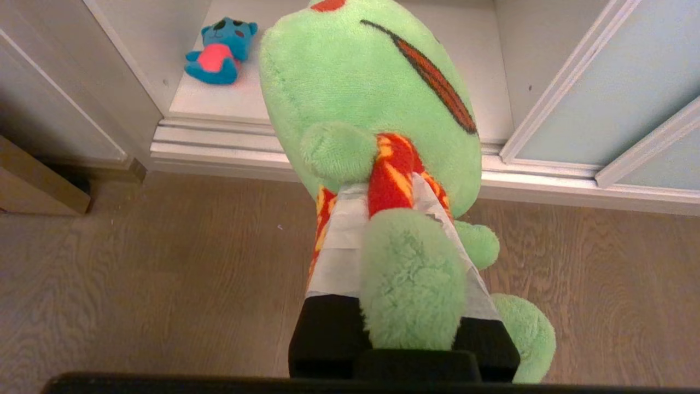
Camera-wise, point [134, 314] or point [293, 46], which is closer?
Of point [134, 314] and point [293, 46], the camera is closer to point [293, 46].
Is point [602, 25] further back in the scene than point [503, 192]?
no
Estimate how far from the lens point [103, 241] is.
Looking through the camera, point [103, 241] is about 70.6 cm away.
Give me the range from the camera to point [94, 313].
In this image, the depth of point [94, 313] is roughly 64.8 cm.
Need depth of point [628, 363] from the camera.
Seen from the camera, point [628, 363] lies at a depth of 65.2 cm.
How far is point [293, 46] located from point [602, 25]?
A straight line from point [293, 46] to point [602, 25] would be 49.8 cm long.
